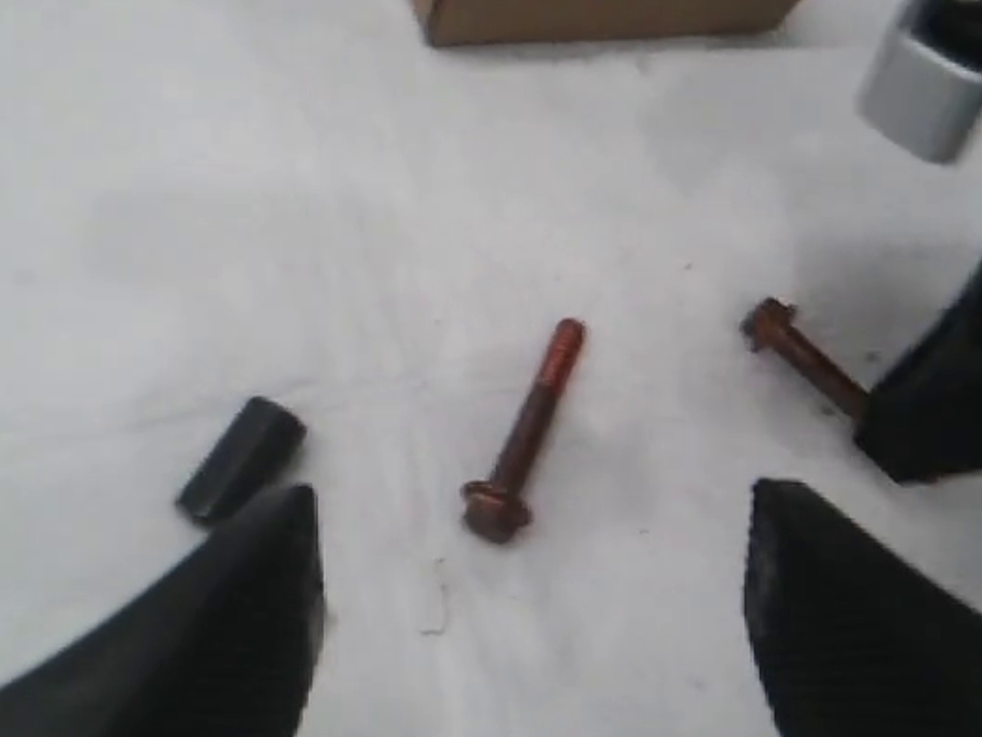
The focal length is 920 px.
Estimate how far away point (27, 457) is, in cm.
23.0
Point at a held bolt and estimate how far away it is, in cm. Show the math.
Pixel: (801, 356)
Edges: (750, 313), (867, 397)
Span in pixels = √((867 − 750)² + (397 − 313)²) = 144 px
True span ≈ 4.6 cm
Distance from the camera = focal length × true span ÷ span in pixels = 920 × 4.6 ÷ 144 = 29.4 cm
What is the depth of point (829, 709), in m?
0.093
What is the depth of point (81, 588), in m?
0.222
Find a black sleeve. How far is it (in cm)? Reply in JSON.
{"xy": [244, 457], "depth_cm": 23.2}
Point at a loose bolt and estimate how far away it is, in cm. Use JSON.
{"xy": [526, 433], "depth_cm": 26.4}
